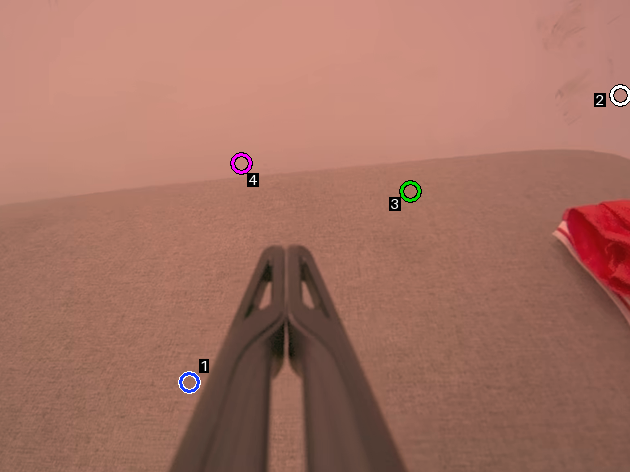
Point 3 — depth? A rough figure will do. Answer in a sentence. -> Point 3 sits about 405 millimetres away.
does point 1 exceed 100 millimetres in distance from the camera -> Yep.
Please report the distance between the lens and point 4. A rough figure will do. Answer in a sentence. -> I'd estimate 685 millimetres.
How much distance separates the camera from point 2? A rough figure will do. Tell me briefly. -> Roughly 618 millimetres from the viewpoint.
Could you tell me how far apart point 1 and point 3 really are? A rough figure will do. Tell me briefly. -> Looks like 276 millimetres.
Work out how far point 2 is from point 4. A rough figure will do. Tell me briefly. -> Roughly 591 millimetres in a straight line.
